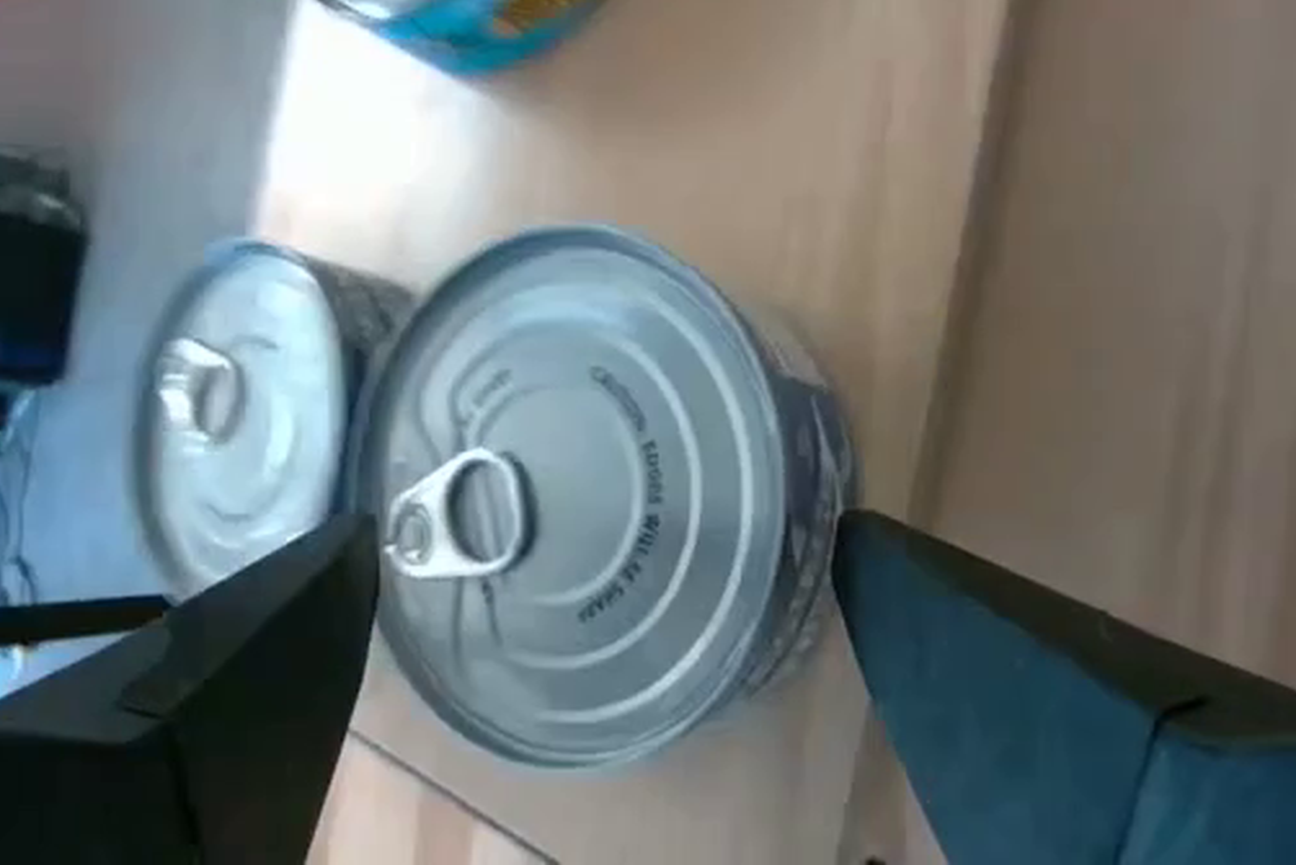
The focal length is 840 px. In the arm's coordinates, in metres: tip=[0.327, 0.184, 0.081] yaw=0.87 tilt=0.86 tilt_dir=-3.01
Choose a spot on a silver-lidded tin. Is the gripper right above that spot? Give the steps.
Silver-lidded tin: at (597, 494)
Going straight down, the gripper lands at: (663, 554)
Gap right in the picture ≈ -0.011 m
Gap up in the picture ≈ 0.009 m
Picture right, in the arm's axes = (cos(yaw), sin(yaw)) = (cos(0.87), sin(0.87)) = (0.645, 0.764)
Picture up, in the arm's axes = (-sin(yaw), cos(yaw)) = (-0.764, 0.645)
Move = gap right × picture right + gap up × picture up = -0.011 × (0.645, 0.764) + 0.009 × (-0.764, 0.645) = (-0.014, -0.003) m
New position = tip + move = (0.327, 0.184) + (-0.014, -0.003) = (0.313, 0.181) m
Distance to move = √((-0.014)² + (-0.003)²) = 0.014 m
Lined up (within 0.02 m)? 0.014 < 0.02, so yes
